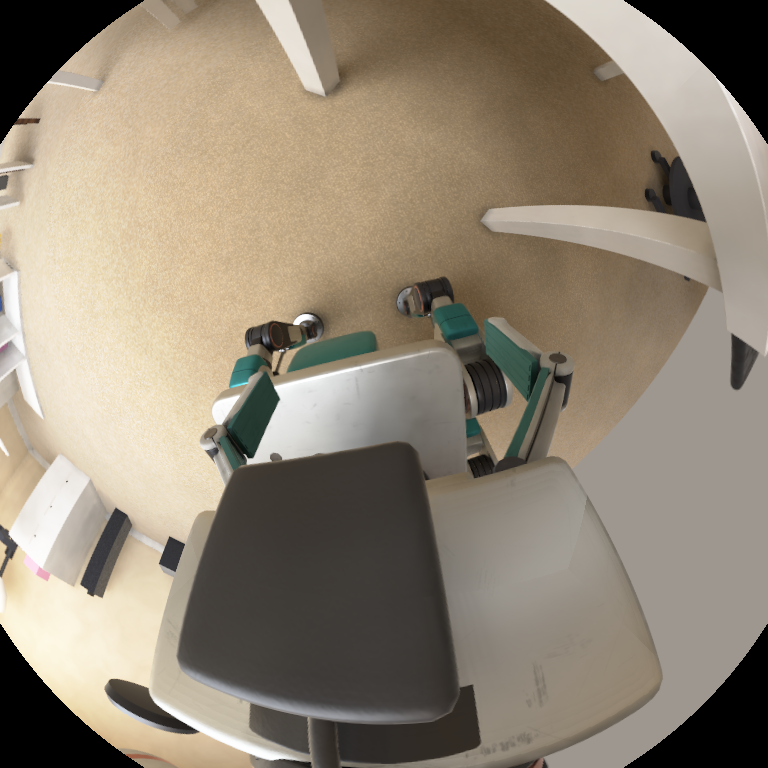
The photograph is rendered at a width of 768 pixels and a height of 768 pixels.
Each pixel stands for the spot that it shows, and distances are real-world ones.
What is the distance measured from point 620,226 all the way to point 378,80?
28.83 inches

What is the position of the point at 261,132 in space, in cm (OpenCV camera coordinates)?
(-34.2, -70.2, 47.3)

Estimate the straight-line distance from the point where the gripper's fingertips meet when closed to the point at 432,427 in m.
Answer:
0.164

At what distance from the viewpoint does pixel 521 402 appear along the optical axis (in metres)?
1.009

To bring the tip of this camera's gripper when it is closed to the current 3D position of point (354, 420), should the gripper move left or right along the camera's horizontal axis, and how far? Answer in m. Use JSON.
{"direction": "left", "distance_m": 0.027}

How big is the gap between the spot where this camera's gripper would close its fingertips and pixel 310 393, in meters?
0.129

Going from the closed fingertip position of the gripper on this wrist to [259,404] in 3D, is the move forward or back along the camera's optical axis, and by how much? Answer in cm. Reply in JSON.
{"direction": "back", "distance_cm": 1.9}

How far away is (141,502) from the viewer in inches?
56.07

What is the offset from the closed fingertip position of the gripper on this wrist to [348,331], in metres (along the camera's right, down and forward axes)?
(-0.104, -0.146, 0.653)

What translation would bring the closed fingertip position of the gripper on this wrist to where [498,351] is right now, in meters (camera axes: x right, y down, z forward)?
(0.072, -0.004, -0.023)

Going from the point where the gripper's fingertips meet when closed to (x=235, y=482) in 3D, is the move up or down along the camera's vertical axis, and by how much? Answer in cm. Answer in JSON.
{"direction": "down", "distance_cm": 3.0}

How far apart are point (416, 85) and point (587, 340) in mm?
1069

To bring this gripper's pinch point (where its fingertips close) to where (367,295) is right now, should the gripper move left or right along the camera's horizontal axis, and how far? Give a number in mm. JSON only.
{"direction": "left", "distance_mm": 43}

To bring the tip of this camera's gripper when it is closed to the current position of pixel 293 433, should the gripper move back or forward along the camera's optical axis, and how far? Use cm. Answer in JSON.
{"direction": "forward", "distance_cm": 13.4}

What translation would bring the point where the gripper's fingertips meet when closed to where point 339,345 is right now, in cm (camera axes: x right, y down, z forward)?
(-5.6, -3.8, 19.7)

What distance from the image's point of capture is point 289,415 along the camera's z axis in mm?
292

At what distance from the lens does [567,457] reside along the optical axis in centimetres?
124.3

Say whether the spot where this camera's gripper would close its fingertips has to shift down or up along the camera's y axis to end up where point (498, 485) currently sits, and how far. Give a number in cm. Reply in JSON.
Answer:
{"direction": "down", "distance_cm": 3.5}

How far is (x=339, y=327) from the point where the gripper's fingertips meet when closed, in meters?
0.676

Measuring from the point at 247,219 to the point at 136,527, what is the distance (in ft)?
10.508
